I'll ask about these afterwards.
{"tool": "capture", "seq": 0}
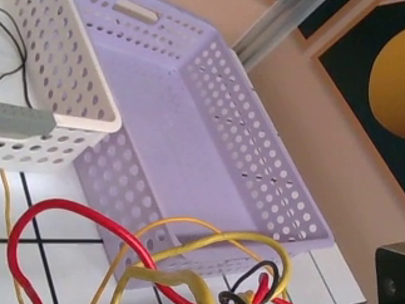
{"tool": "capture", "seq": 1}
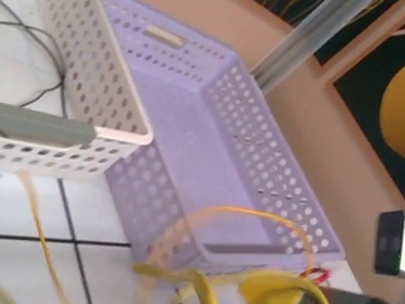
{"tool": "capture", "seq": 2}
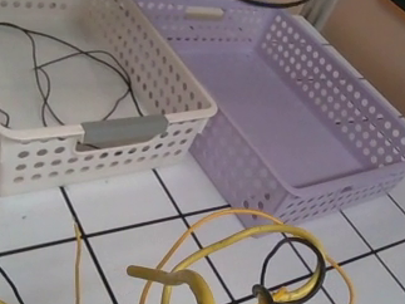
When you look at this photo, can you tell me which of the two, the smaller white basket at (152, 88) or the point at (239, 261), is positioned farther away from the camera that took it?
smaller white basket at (152, 88)

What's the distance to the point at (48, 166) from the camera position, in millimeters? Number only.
415

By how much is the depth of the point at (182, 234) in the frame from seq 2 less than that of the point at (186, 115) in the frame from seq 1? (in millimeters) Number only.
217

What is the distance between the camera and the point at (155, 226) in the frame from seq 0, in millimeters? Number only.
369

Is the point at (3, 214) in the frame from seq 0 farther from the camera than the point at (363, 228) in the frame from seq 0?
Nope.

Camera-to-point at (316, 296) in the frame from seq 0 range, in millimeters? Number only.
603

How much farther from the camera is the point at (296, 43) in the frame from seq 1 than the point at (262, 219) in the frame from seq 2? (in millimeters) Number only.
477

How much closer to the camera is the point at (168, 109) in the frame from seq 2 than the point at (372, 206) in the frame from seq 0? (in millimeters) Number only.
238

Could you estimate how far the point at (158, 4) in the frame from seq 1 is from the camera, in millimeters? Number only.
783

